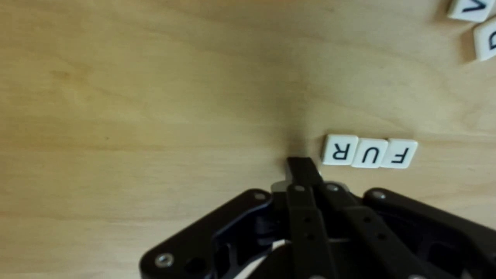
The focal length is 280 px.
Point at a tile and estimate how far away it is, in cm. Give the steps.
Pixel: (372, 146)
Edges: (365, 168), (374, 138)
Apparent size = sqrt((374 - 365)**2 + (168 - 138)**2) = 31 px
Physical size ~ 1.9 cm
Depth = focal length * physical size / apparent size = 280 * 1.9 / 31 = 17.2 cm
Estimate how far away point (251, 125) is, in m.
0.157
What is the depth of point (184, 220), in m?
0.186
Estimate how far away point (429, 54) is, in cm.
14.7
